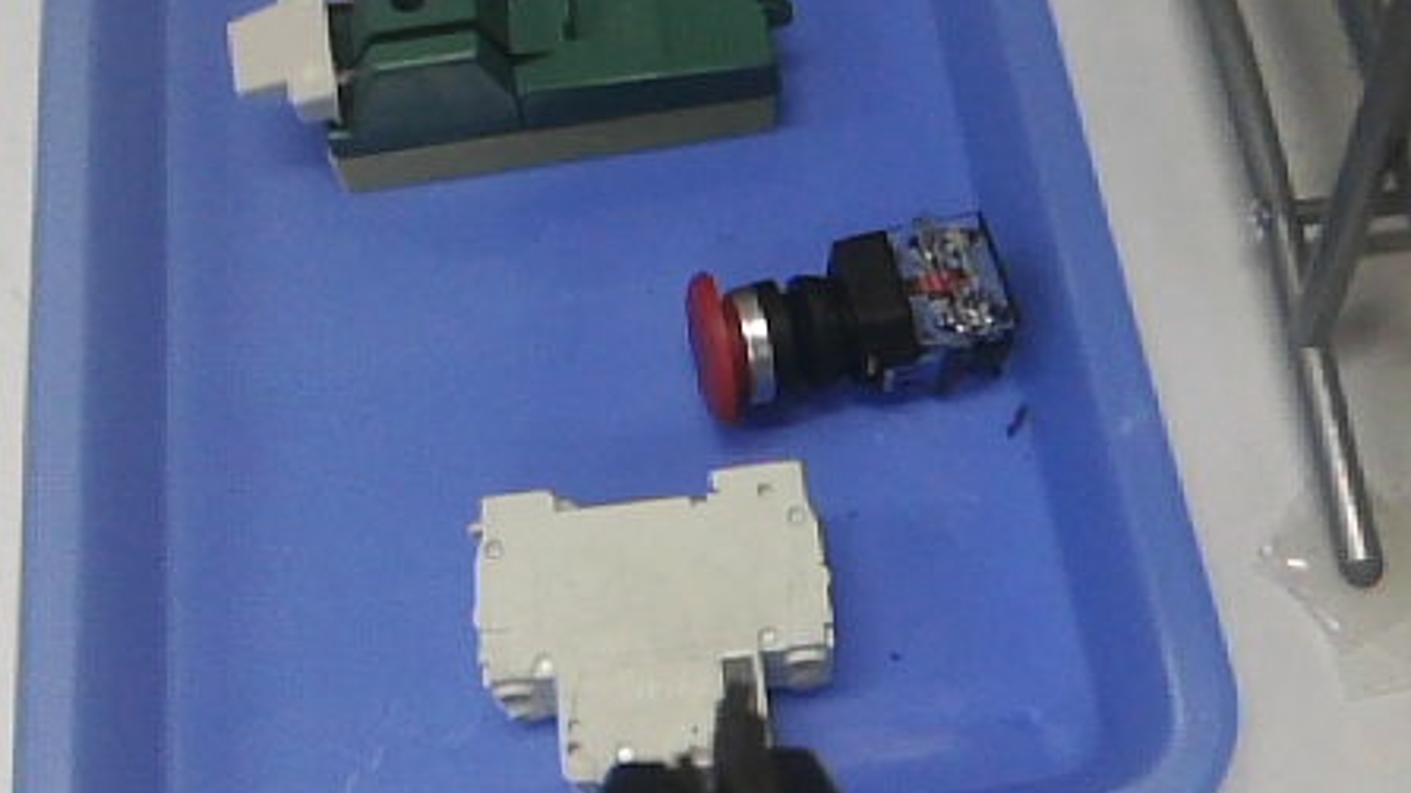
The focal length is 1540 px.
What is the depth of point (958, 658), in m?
0.366
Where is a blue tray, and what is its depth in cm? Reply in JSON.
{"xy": [276, 785], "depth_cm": 36.1}
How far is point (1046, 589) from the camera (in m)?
0.371
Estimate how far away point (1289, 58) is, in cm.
41.9
